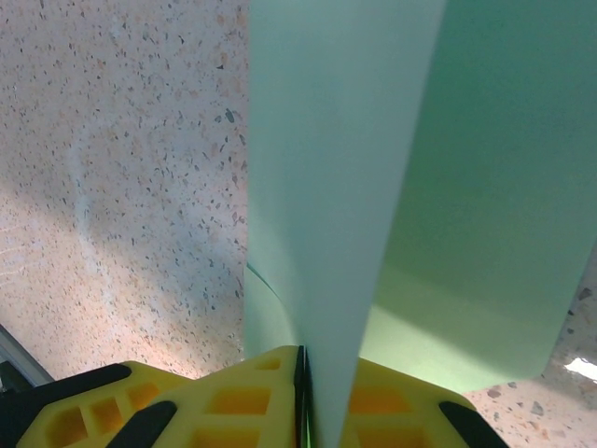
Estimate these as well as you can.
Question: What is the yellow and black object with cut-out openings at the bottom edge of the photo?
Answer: The gripper's fingers

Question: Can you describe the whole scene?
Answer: A yellow and black gripper reaches in from the bottom edge and holds a pale green sheet that looks like paper, part of which is raised or folded over. The sheet rests on a speckled, terrazzo-like surface with patches of light and shadow.

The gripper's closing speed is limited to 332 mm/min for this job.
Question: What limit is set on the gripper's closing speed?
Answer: 332 mm/min

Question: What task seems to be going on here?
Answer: The gripper seems to be folding or lifting a sheet of paper on a speckled surface.

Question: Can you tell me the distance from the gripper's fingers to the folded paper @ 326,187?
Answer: ~4.7 cm.

